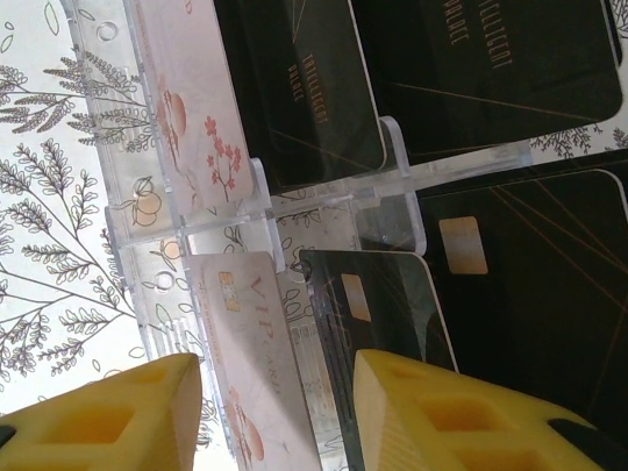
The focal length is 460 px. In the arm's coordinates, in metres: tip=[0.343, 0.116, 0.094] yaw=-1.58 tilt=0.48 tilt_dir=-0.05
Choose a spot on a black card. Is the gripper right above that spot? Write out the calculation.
Black card: at (497, 72)
Going straight down, the gripper lands at: (269, 301)
Gap right in the picture ≈ 0.036 m
Gap up in the picture ≈ 0.055 m
Picture right, in the arm's axes = (cos(yaw), sin(yaw)) = (cos(-1.58), sin(-1.58)) = (-0.009, -1.000)
Picture up, in the arm's axes = (-sin(yaw), cos(yaw)) = (1.000, -0.009)
Move = gap right × picture right + gap up × picture up = 0.036 × (-0.009, -1.000) + 0.055 × (1.000, -0.009) = (0.055, -0.036) m
Goal = tip + move = (0.343, 0.116) + (0.055, -0.036) = (0.398, 0.080) m
Distance to move = √(0.055² + (-0.036)²) = 0.066 m
Lined up (within 0.02 m)? 0.066 ≥ 0.02, so no
